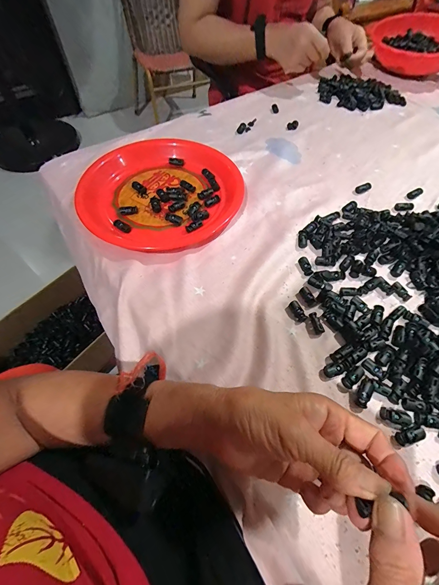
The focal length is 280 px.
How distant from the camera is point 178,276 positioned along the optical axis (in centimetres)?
38.6

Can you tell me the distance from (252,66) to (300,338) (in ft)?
2.503

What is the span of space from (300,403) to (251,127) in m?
0.563

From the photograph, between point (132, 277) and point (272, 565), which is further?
point (132, 277)

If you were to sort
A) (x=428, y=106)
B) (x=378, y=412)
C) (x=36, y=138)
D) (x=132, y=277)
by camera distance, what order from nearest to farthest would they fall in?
(x=378, y=412) < (x=132, y=277) < (x=428, y=106) < (x=36, y=138)

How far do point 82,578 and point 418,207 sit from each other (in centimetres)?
60.1

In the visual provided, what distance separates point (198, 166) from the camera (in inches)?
19.44

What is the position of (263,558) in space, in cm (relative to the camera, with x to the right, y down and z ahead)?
(4.0, 24.6, 25.8)

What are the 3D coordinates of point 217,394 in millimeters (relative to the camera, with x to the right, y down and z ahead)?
(-1, 79, 215)

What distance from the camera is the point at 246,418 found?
19.6 centimetres

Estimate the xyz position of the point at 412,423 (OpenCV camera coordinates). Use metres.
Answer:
(0.197, 0.135, 0.286)

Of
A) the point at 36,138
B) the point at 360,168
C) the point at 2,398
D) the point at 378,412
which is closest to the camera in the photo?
the point at 2,398

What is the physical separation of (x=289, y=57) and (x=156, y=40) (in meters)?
1.032

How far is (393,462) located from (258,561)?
0.169m

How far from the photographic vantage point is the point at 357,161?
0.523 m

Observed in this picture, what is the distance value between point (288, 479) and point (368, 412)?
13.3cm

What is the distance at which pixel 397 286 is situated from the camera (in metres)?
0.371

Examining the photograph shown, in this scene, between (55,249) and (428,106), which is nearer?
(428,106)

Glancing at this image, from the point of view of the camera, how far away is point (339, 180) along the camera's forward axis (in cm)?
49.6

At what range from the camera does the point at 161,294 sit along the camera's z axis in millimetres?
367

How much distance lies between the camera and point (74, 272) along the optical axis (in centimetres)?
74.8

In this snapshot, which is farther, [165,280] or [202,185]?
[202,185]

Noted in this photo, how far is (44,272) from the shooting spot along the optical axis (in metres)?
1.395
